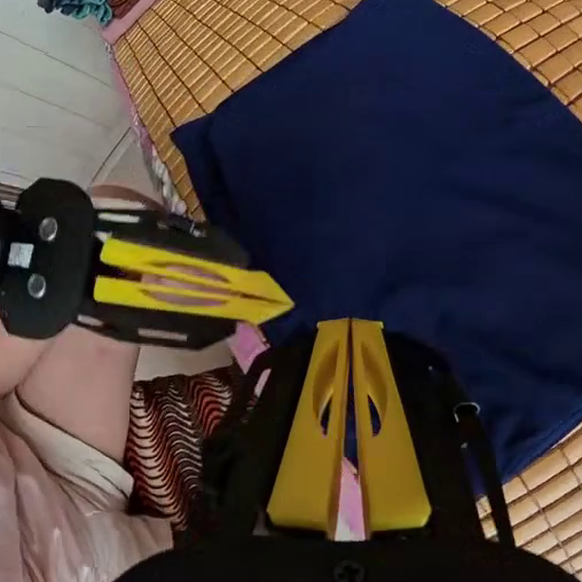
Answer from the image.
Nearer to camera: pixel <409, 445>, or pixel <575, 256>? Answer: pixel <409, 445>
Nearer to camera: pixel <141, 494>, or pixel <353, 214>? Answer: pixel <353, 214>
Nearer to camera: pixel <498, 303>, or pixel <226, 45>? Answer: pixel <498, 303>
